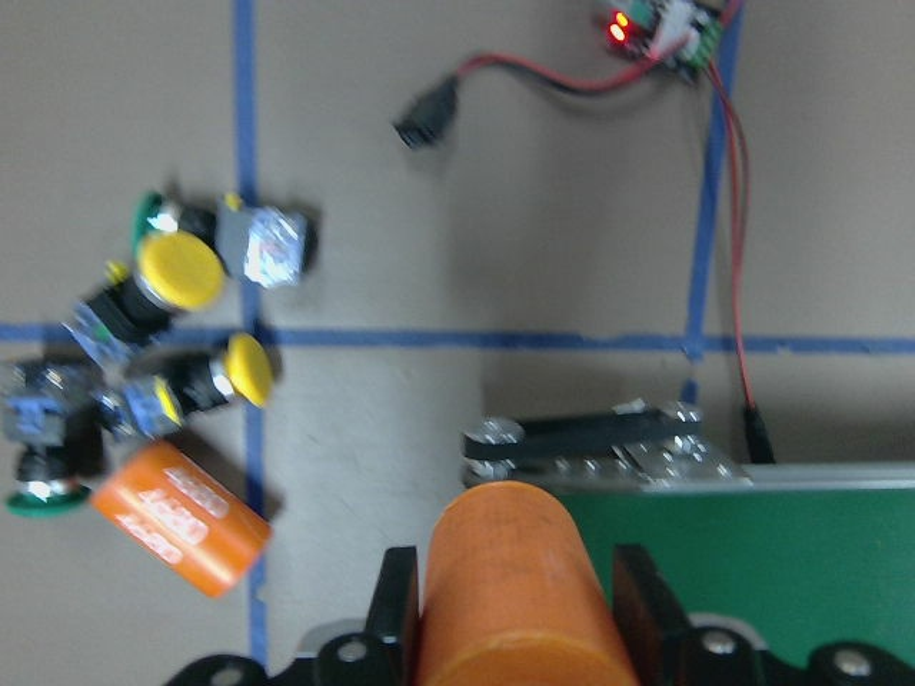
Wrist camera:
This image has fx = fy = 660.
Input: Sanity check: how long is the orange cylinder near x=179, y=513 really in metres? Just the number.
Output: 0.077
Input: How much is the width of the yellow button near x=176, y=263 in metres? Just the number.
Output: 0.038
